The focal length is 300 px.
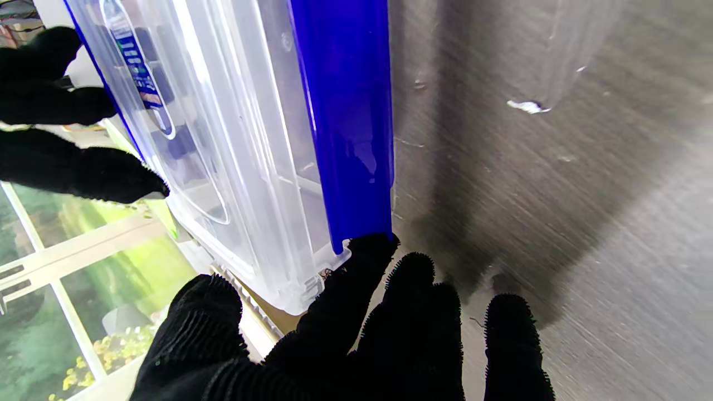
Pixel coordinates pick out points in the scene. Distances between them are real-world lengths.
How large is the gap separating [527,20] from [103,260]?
0.653 m

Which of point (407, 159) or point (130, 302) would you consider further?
point (130, 302)

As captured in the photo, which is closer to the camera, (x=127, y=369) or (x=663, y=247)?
(x=663, y=247)

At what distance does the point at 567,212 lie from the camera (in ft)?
0.327

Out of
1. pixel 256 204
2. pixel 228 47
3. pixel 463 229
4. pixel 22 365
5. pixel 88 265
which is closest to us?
pixel 228 47

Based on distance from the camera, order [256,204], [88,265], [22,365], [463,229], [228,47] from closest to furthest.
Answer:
[228,47]
[256,204]
[463,229]
[22,365]
[88,265]

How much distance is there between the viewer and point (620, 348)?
10.8 cm

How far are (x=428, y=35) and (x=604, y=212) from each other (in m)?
0.080

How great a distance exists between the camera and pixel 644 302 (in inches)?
3.77

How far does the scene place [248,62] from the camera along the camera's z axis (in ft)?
0.270

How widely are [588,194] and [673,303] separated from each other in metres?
0.042

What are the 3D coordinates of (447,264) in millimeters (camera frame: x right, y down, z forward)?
(49, 26, 150)

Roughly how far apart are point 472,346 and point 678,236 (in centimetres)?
10.9

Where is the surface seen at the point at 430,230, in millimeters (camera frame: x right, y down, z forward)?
(39, 8, 147)

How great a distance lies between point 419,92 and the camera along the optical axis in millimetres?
116

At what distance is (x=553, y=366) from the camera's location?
0.133 meters

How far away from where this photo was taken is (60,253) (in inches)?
20.08

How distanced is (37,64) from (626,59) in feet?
0.792

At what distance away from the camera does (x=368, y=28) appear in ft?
0.287

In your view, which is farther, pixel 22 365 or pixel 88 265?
pixel 88 265

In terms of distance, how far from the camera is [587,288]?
107 millimetres

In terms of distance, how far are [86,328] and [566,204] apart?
59.7cm

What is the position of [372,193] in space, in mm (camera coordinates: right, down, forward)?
(9, -7, 113)
